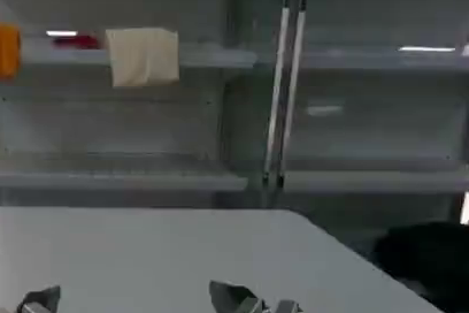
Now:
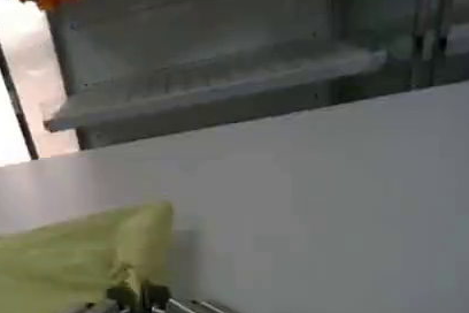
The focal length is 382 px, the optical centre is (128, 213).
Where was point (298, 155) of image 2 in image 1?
[135, 239]
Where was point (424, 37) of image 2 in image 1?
[269, 175]
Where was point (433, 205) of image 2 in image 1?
[197, 284]
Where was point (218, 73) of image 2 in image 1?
[122, 166]
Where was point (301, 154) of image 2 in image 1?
[138, 239]
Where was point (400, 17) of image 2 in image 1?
[257, 157]
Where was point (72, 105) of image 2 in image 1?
out of view
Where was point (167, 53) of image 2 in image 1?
[84, 140]
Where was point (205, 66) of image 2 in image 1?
[113, 158]
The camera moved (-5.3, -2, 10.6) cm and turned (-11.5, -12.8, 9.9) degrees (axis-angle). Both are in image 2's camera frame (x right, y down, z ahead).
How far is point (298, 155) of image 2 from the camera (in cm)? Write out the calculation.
Match in image 1: (135, 239)
Lens distortion: small
With the camera's turn undone = (135, 239) rotated by (11.5, 12.8, -9.9) degrees = (220, 152)
Parallax in x = 220 - 298 = -78 px
Pixels from centre = 220 - 128 = 92 px
Depth = (focal length * move right - pixels from centre * move ahead) / parallax = (382 * (-5.3) - 92 * 10.6) / (-78) = (-2024.6 - 975.2) / (-78) = -2999.8 / (-78) = 38.5 cm
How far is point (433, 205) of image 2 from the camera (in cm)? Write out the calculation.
Match in image 1: (197, 284)
Lens distortion: too large to triangulate
Depth by eye ~ 26.4 cm
